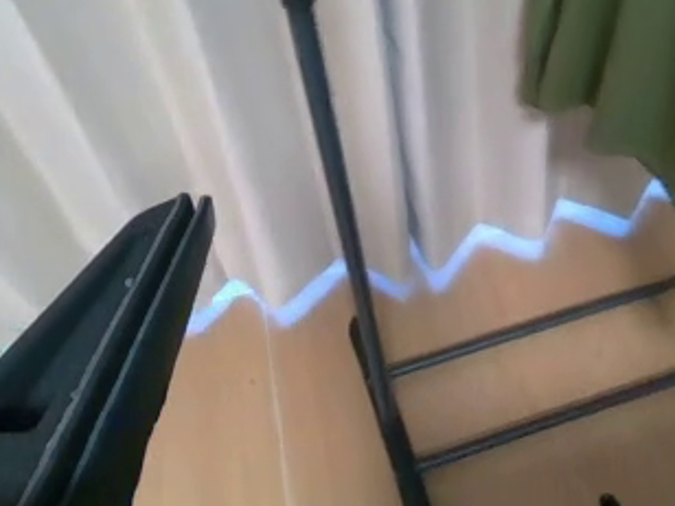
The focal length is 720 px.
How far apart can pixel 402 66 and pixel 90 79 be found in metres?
0.374

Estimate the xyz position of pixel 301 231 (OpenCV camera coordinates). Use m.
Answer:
(-0.054, -0.035, 1.153)

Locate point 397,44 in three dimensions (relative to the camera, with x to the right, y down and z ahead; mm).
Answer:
(76, -258, 876)

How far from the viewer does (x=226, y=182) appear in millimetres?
1026

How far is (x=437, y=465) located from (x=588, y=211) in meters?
0.539

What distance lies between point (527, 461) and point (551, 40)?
606mm

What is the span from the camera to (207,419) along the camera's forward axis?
3.813 feet

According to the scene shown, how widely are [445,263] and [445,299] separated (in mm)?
65

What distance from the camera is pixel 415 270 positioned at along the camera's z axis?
48.80 inches

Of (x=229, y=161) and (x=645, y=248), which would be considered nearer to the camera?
(x=229, y=161)

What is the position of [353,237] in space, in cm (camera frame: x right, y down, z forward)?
(1.9, -1.6, 74.2)

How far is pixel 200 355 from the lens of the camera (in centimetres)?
123.5

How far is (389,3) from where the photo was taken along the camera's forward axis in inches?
32.64

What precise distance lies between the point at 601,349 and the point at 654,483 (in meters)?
0.224

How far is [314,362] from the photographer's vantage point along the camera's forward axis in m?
1.191

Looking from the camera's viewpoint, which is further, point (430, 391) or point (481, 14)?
point (430, 391)

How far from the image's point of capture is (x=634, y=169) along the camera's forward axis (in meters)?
1.163

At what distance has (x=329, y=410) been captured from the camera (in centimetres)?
113.6

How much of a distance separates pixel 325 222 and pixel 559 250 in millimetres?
424

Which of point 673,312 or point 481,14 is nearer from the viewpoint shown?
point 481,14

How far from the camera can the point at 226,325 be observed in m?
1.262
